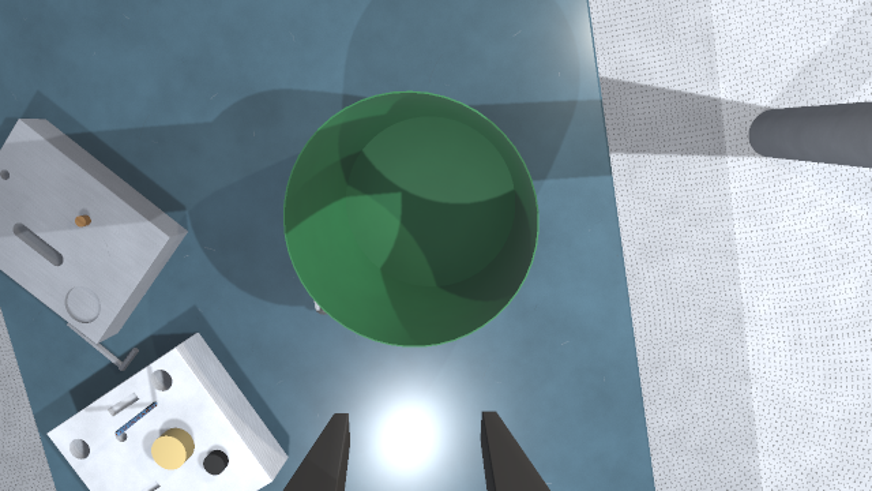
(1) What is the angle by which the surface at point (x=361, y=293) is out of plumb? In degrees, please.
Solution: ~6 deg
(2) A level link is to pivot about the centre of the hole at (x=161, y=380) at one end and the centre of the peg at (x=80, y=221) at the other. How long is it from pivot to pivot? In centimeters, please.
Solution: ~15.5 cm
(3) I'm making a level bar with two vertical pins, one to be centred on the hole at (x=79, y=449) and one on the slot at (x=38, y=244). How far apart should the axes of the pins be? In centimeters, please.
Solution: ~19.2 cm
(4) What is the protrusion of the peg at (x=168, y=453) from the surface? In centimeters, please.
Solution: ~1.5 cm
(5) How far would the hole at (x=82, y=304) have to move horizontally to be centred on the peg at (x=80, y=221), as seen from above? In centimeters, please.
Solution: ~7.8 cm
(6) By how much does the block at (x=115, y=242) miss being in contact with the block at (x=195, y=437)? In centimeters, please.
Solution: ~4.2 cm
